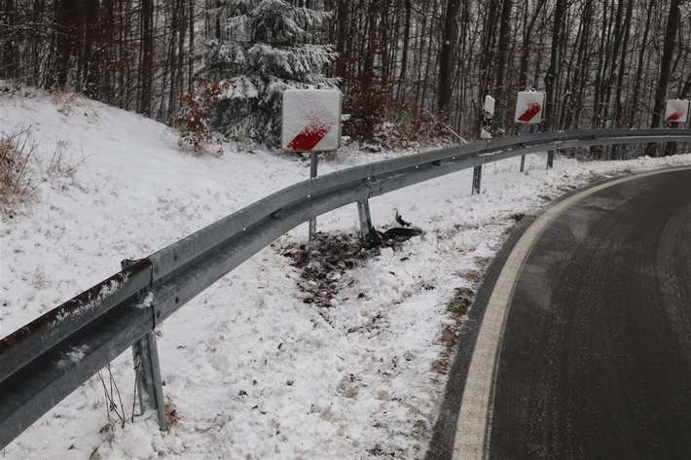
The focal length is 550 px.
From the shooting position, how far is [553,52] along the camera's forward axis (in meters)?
19.7

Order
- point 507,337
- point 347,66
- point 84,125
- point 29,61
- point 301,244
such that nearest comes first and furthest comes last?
point 507,337 → point 301,244 → point 84,125 → point 29,61 → point 347,66

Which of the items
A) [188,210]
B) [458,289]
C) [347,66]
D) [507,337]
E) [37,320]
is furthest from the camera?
[347,66]

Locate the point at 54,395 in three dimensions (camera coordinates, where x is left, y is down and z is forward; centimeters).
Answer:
(132, 75, 249)

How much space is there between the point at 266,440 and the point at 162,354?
1560 millimetres

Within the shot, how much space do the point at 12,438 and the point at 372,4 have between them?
876 inches

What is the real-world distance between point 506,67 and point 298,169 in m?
31.8

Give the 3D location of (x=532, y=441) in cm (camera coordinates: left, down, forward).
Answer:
(-113, 128, 330)

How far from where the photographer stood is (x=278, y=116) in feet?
45.2

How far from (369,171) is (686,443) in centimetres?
457

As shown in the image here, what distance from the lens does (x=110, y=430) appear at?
3217 millimetres

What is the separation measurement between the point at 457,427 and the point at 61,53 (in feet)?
41.7

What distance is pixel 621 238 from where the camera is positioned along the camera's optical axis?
734cm

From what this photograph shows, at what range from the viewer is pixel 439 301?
17.0ft

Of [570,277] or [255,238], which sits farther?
[570,277]

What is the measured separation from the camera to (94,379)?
394 centimetres

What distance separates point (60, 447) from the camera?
3160mm

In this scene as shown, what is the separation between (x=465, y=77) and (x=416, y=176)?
39851 millimetres

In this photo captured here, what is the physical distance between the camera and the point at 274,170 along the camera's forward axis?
12.0 meters

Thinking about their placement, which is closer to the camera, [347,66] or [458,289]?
[458,289]

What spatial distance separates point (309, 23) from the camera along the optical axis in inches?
555

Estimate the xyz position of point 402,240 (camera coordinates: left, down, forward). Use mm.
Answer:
(-738, 139, 7074)
